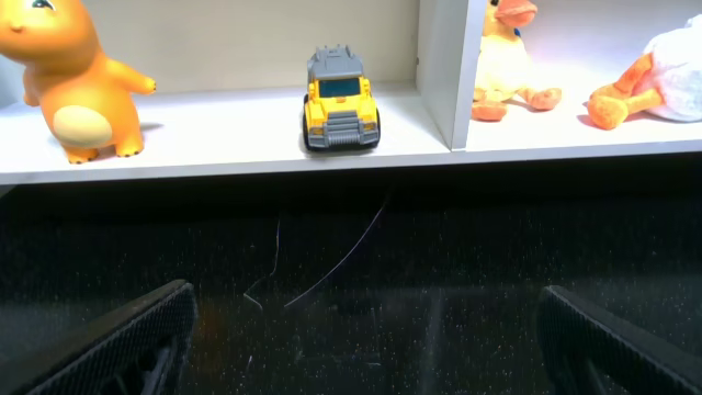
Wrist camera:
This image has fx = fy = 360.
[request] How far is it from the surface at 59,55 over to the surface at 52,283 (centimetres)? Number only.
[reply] 20.4
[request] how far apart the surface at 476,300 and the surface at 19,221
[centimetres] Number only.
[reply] 50.4
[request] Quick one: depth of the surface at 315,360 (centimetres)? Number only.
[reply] 24.7
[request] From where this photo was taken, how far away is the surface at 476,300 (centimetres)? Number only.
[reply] 28.4
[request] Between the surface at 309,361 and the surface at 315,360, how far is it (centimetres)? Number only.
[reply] 0.4
